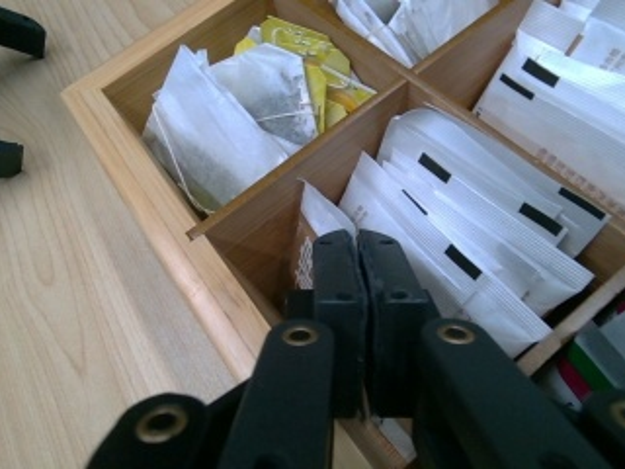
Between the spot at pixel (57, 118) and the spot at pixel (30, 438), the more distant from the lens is the spot at pixel (57, 118).
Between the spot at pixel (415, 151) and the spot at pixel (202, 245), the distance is 5.9 centimeters.
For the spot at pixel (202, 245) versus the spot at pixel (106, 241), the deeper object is the spot at pixel (106, 241).
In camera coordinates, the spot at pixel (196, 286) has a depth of 9.7 centimeters.
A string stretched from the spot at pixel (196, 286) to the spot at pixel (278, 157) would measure 4.4 centimeters.
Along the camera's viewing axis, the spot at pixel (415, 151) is 11.1 centimeters out.
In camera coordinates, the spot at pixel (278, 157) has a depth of 12.0 centimeters.
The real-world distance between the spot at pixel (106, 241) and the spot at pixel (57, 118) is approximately 9.9 centimeters.
